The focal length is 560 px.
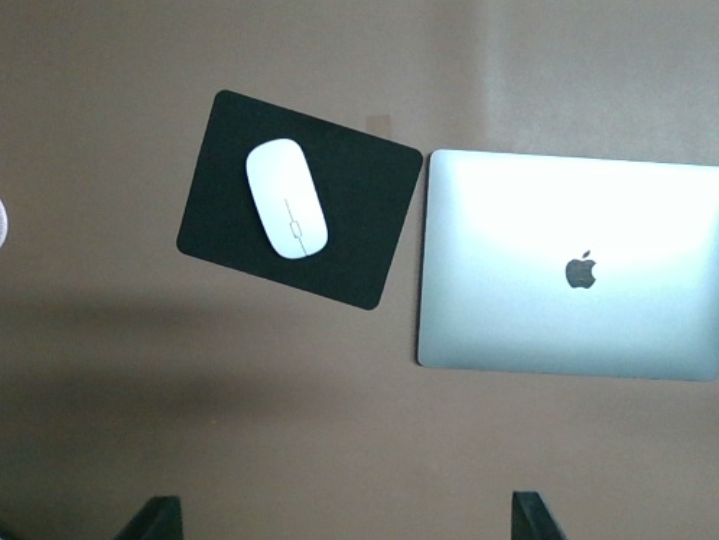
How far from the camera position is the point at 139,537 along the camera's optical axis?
0.125m

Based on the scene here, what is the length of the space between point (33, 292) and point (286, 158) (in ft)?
0.946

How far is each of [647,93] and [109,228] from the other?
53.4cm

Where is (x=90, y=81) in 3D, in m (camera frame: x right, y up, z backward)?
(-0.255, 0.178, -0.547)

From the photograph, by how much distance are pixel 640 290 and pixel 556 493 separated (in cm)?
22.4

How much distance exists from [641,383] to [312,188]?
37.9cm

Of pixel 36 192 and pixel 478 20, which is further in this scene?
pixel 36 192

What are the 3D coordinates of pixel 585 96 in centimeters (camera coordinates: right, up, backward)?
(21.4, 16.5, -52.5)

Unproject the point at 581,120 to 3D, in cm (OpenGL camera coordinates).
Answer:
(21.1, 14.2, -52.7)

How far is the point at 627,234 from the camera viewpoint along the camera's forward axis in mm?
528

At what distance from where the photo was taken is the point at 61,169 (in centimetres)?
55.6

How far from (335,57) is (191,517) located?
0.486 m

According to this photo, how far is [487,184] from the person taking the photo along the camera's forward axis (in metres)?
0.531

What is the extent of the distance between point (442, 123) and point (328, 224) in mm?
145

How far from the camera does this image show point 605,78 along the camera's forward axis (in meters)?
0.523

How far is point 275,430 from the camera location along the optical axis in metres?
0.568

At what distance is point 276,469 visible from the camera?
57.1cm

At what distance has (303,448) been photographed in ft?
1.862

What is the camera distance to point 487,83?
529mm

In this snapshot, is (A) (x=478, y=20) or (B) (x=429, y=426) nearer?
(A) (x=478, y=20)
